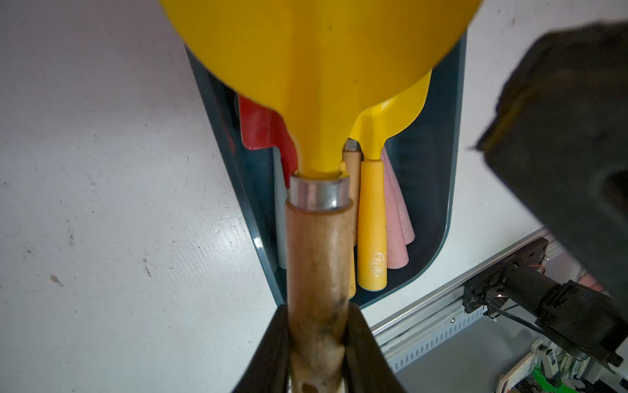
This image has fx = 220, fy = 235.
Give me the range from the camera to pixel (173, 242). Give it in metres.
0.183m
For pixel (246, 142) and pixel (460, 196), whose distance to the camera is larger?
pixel (460, 196)
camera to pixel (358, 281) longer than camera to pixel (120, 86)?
yes
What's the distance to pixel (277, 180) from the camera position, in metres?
0.176m
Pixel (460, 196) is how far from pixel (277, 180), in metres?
0.253m
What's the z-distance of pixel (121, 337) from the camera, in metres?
0.194m
